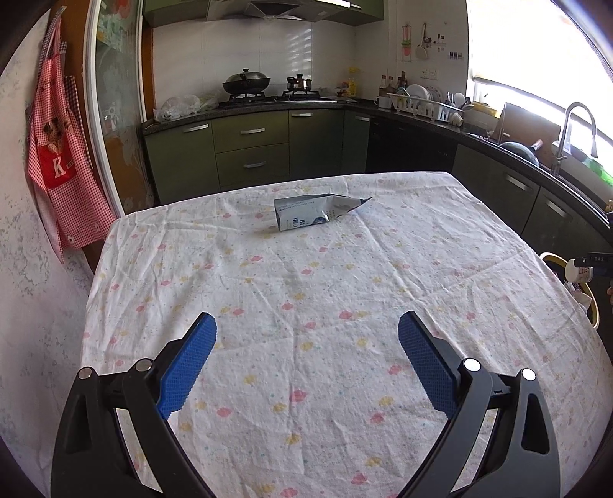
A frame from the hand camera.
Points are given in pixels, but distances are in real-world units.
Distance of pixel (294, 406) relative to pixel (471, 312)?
roughly 17.7 centimetres
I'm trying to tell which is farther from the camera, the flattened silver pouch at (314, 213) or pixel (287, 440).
the flattened silver pouch at (314, 213)
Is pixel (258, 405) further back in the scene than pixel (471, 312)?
no
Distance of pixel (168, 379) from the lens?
roughly 6.1 centimetres
